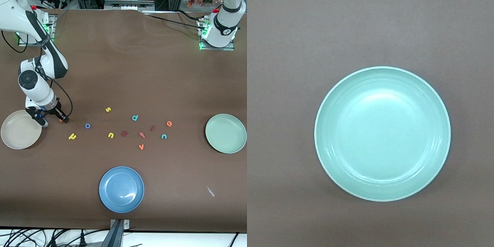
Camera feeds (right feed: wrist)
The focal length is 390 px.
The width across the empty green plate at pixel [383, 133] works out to 19.8 cm.
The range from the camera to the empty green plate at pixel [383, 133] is 57.8 cm.
